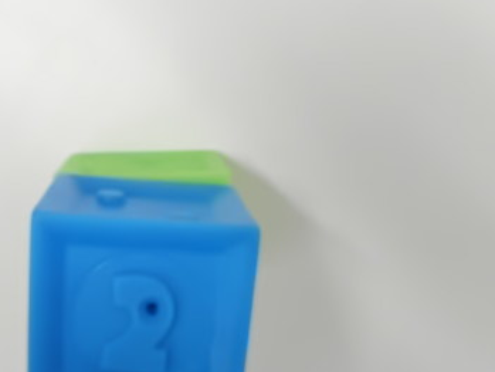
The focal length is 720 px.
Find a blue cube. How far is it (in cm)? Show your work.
Location: (143, 264)
Opposite edges: (30, 293), (252, 308)
Size in pixels = sqrt((252 - 30)**2 + (308 - 293)**2) = 223 px
True size ~ 5.4 cm
Distance from the camera = focal length * true size / size in pixels = 720 * 5.4 / 223 = 17.4 cm
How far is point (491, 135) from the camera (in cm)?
26.3
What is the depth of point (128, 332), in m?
0.175
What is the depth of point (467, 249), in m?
0.276
